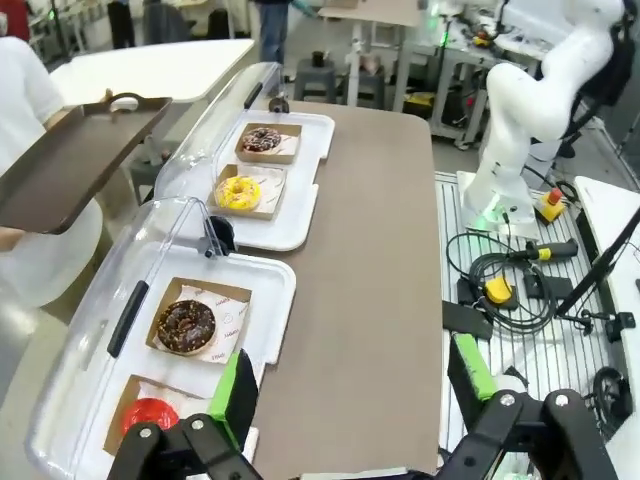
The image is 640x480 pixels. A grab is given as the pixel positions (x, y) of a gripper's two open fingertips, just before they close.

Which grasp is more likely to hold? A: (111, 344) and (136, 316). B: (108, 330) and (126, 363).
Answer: B

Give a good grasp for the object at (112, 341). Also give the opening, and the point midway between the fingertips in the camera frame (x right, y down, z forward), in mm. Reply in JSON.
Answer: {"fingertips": [[113, 316], [144, 321]], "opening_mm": 52, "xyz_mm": [-203, 79, 345]}

